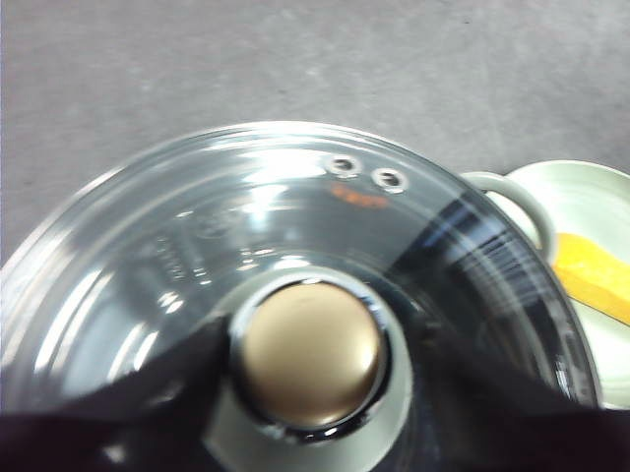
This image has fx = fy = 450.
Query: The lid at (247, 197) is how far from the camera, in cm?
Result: approximately 21.6 centimeters
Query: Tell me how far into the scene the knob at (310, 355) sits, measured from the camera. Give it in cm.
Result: approximately 12.4 centimeters
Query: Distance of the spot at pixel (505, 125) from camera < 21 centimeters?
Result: no
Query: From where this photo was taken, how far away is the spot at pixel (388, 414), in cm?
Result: approximately 13.4 centimeters
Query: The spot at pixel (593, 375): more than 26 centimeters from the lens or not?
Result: no
